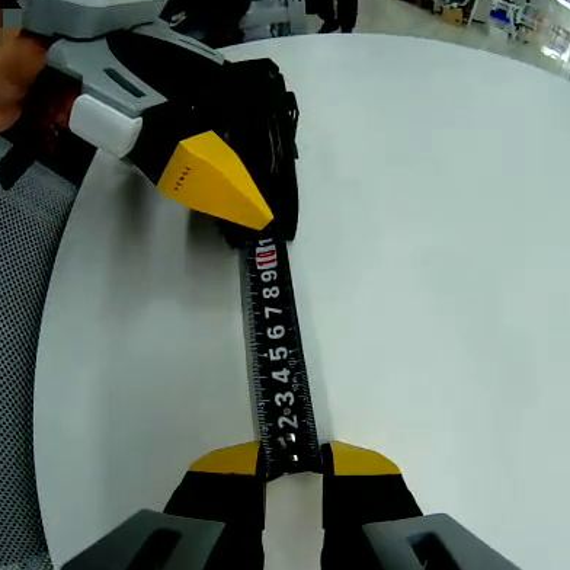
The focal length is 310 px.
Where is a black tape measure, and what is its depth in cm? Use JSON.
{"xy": [284, 410], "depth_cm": 11.0}
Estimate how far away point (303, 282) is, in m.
0.16
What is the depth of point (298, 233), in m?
0.17
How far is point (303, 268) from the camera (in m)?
0.17
